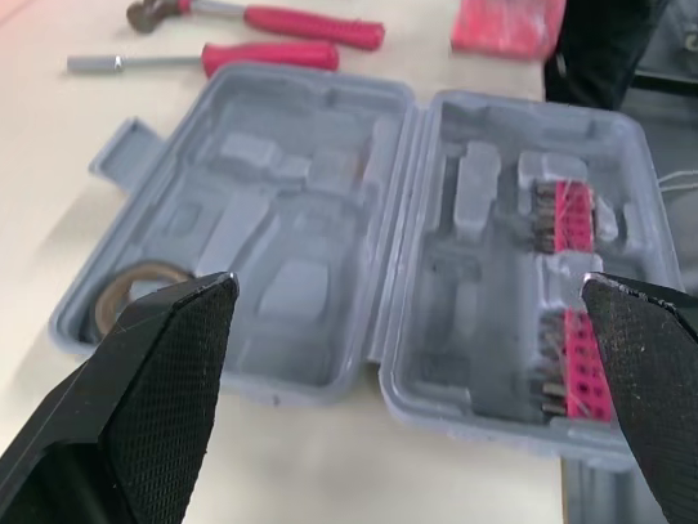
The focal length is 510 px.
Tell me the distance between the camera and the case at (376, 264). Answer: about 22.1 cm
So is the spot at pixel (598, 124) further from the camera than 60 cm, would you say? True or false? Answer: false
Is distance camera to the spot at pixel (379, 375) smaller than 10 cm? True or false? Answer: false
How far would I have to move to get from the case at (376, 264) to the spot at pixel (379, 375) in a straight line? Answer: about 5.3 cm
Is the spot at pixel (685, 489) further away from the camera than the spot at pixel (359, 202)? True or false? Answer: false
